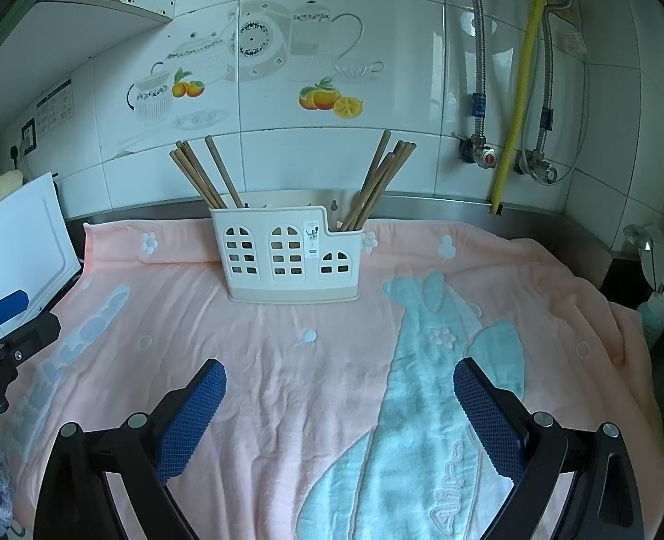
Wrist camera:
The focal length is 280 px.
I want to know how far the surface at x=296, y=214 is from the camera. (Unit: centimetres) -> ~32.6 cm
Tell which is farther away: the surface at x=291, y=292 or the surface at x=304, y=472. -> the surface at x=291, y=292
Can you tell how far the surface at x=282, y=225 is from the camera (centimetres)? -> ~33.3 cm
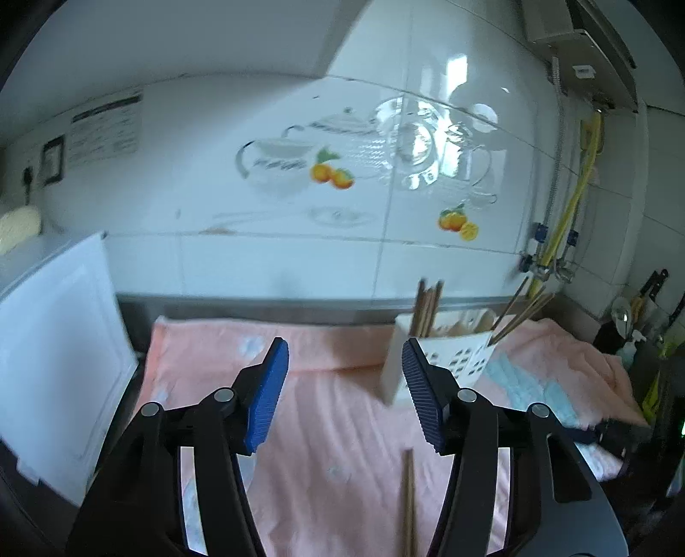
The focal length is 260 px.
I want to know how far the surface at x=239, y=115 is from the camera. (Unit: centimetres) -> ~29.8 cm
Tell which is farther away: the surface at x=520, y=128 or the surface at x=346, y=118. -> the surface at x=520, y=128
Can you tell how far the surface at x=135, y=157 is from the camera (centimetres)? -> ~27.6 cm
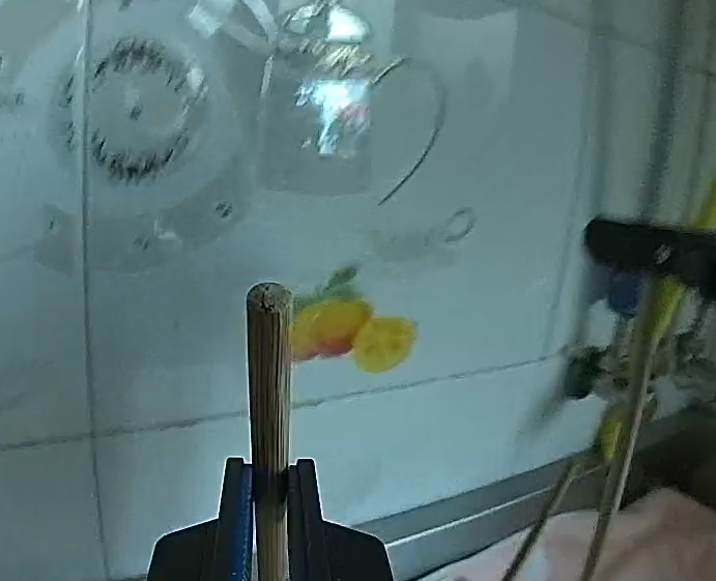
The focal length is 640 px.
I want to know how far the surface at x=399, y=234 is from the camera. (Unit: centimetres) -> ~36.9 cm
Tell which is farther away: the surface at x=130, y=434 or the surface at x=535, y=568. -> the surface at x=535, y=568
Can you tell how far the surface at x=521, y=241 is from the camera (centimetres)? -> ~42.6 cm
